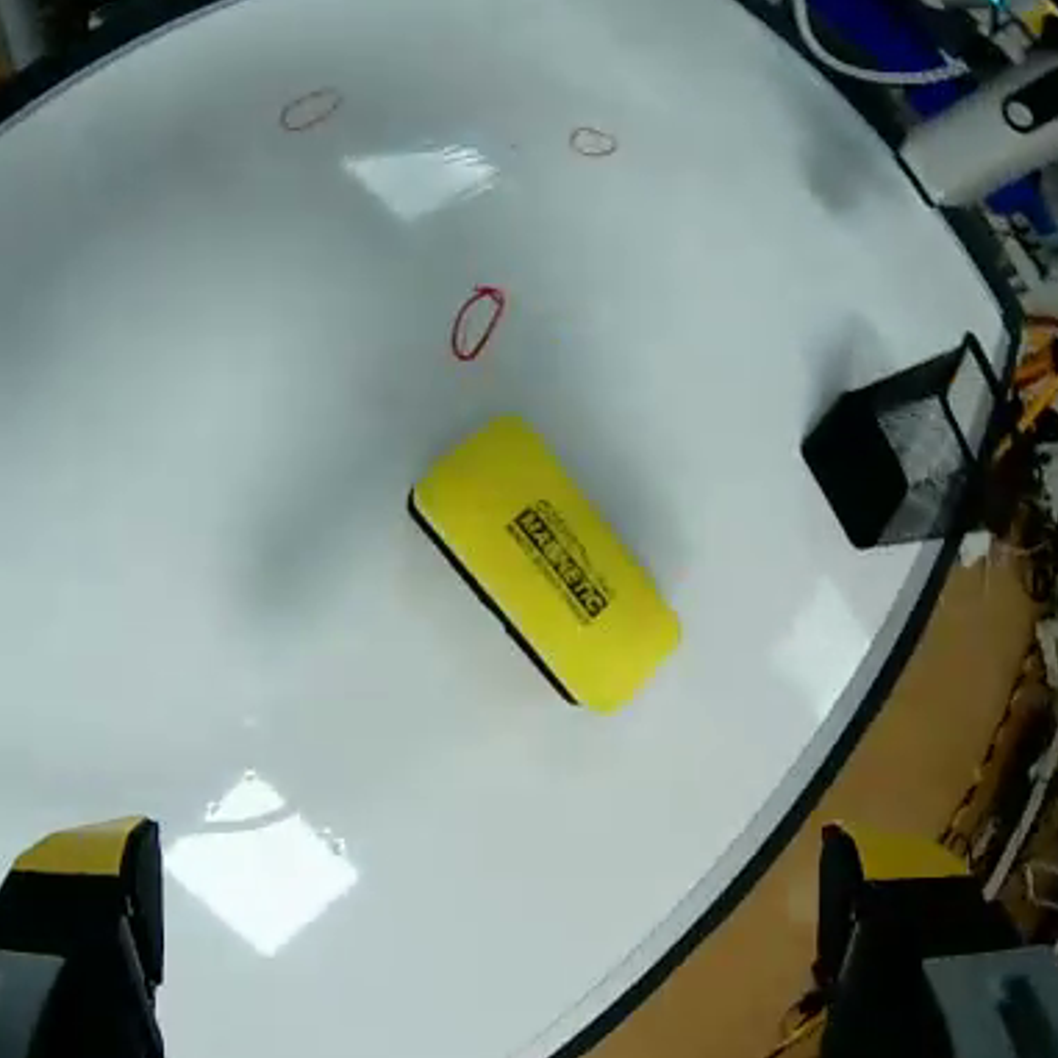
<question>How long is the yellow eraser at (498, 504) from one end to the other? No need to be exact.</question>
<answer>Around 4 inches.</answer>
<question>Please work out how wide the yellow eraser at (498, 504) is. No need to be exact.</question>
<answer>Around 2 inches.</answer>
